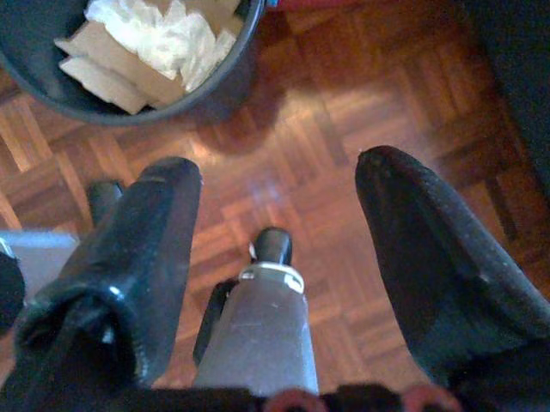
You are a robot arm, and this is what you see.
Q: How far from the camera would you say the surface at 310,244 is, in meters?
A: 0.635 m
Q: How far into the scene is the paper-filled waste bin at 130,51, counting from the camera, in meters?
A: 0.470 m
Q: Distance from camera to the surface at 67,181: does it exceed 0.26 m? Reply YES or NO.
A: YES
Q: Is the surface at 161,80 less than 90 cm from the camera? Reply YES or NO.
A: YES
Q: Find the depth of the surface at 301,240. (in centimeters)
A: 63.5 cm
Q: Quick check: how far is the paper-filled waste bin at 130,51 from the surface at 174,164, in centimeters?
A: 46.7 cm
